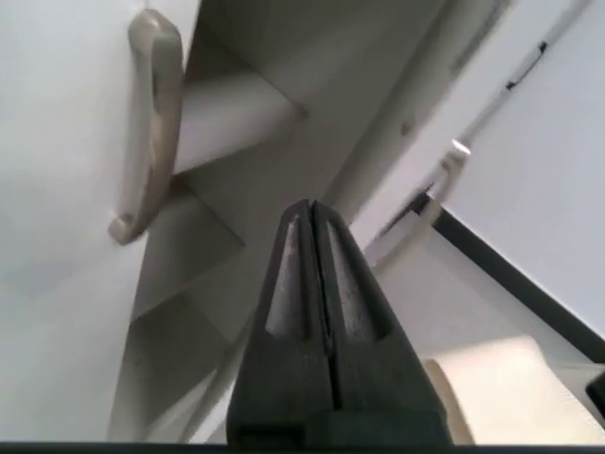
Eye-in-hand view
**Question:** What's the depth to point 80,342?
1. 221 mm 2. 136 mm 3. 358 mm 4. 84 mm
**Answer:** 1

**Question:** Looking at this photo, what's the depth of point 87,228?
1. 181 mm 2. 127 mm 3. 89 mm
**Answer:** 1

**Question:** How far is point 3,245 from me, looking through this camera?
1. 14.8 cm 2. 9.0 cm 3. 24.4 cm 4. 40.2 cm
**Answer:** 1

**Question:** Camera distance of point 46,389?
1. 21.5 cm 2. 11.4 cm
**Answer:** 1

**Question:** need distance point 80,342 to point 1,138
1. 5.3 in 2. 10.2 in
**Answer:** 1

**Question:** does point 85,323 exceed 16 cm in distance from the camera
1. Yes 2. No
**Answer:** 1

